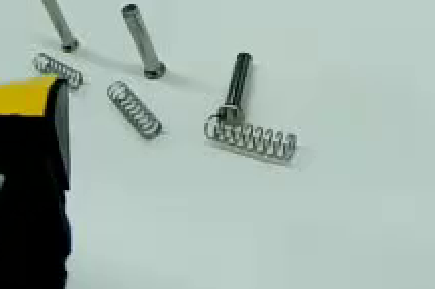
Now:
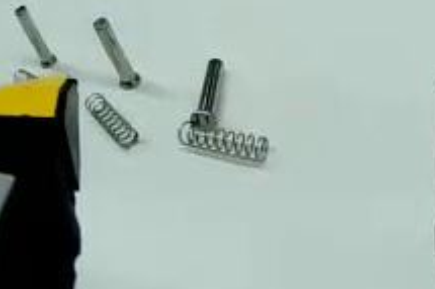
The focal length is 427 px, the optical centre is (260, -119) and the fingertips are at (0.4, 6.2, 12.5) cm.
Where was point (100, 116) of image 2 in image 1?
[122, 105]
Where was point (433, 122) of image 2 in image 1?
out of view
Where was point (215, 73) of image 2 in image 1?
[243, 67]
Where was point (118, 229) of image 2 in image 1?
[135, 222]
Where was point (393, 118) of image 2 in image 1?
[416, 118]
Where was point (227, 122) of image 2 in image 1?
[254, 117]
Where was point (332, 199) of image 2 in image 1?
[356, 199]
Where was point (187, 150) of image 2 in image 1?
[212, 144]
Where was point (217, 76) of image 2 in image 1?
[246, 70]
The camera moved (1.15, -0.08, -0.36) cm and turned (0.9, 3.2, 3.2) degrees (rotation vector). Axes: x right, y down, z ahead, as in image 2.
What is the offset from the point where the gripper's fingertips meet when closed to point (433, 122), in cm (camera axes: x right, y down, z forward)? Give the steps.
Match in image 1: out of view, so can't triangulate
Depth ≈ 19.2 cm
Right of the camera ≈ 9.5 cm
Down from the camera ≈ 13.2 cm
From the fingertips = (right, down, depth) − fingertips = (9.5, 13.2, 19.2) − (0.4, 6.2, 12.5) = (9.1, 7.0, 6.7) cm
Between the fingers? no
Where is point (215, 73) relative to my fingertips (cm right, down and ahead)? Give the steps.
Match in image 1: (243, 67)
Lens distortion: too large to triangulate
Depth ≈ 26.3 cm
Right of the camera ≈ -3.0 cm
Down from the camera ≈ 12.8 cm
From the fingertips = (right, down, depth) − fingertips = (-3.0, 12.8, 26.3) − (0.4, 6.2, 12.5) = (-3.4, 6.6, 13.8) cm
Between the fingers? no
